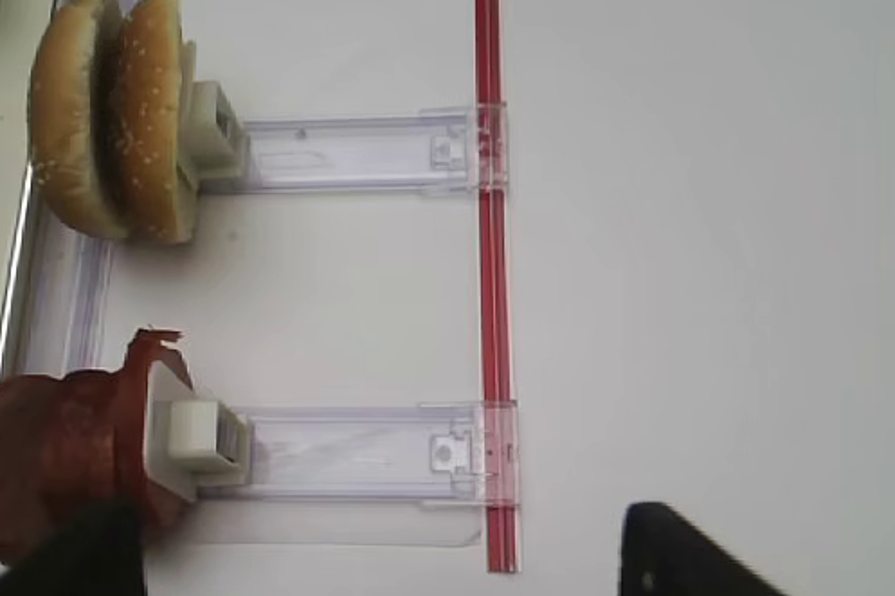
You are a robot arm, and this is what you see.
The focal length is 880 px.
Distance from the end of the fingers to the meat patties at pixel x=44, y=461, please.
19.2 cm.
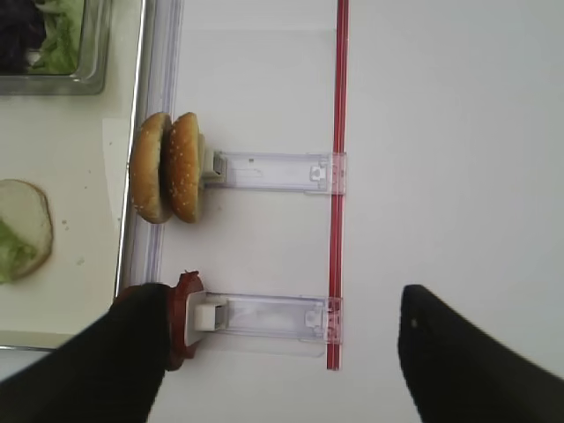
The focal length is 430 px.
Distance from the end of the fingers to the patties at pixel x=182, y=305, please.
22.0 cm.
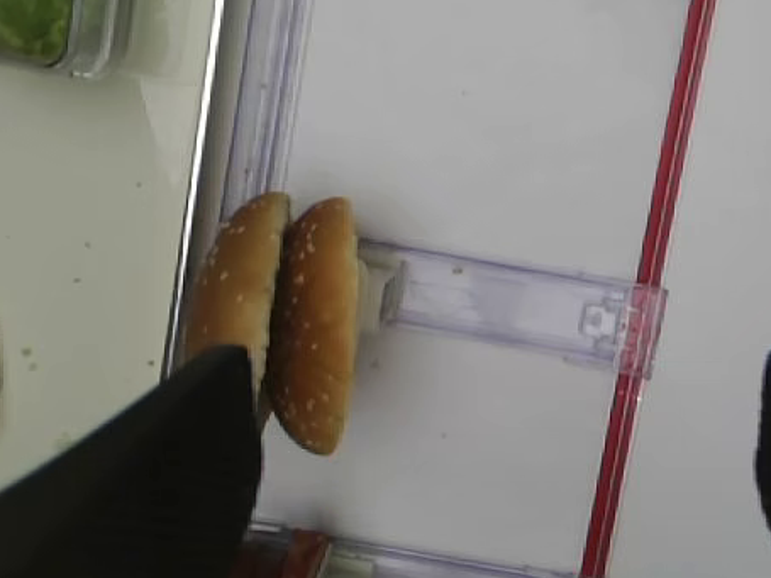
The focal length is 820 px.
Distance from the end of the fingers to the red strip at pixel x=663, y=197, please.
23.7 cm.
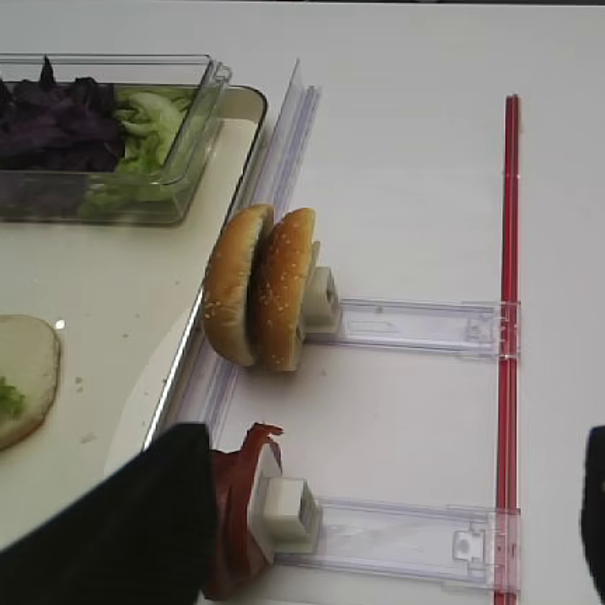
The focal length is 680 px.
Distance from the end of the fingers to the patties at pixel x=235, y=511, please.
19.6 cm.
